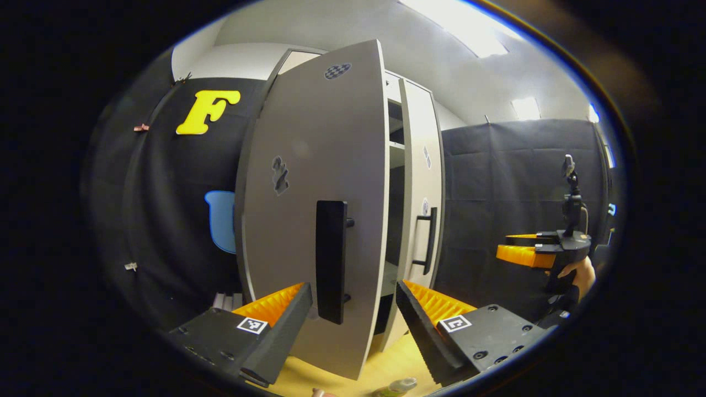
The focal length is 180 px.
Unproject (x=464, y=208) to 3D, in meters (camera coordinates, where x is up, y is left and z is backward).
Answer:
(-0.037, -0.530, -0.716)

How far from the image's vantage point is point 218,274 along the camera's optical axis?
56.5 centimetres

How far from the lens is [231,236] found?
2.050 feet

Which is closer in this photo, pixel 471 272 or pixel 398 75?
pixel 398 75

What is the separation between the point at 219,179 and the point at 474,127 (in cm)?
135.0

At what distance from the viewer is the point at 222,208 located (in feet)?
1.978

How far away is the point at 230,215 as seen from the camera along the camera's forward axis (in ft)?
2.053

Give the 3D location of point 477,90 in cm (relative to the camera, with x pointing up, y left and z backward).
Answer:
(158.1, -157.5, -135.3)

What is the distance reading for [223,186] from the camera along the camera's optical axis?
0.605 metres

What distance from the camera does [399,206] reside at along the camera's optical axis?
2.174 feet

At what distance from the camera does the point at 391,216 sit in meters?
0.706

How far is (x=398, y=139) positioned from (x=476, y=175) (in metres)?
0.450

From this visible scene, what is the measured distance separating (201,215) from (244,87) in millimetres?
758

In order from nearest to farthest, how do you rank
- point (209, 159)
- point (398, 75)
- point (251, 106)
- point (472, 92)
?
1. point (398, 75)
2. point (209, 159)
3. point (251, 106)
4. point (472, 92)

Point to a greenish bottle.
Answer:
(397, 387)

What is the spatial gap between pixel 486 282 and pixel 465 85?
90.77 inches

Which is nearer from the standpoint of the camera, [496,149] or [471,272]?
[471,272]

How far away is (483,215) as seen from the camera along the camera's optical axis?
642 mm
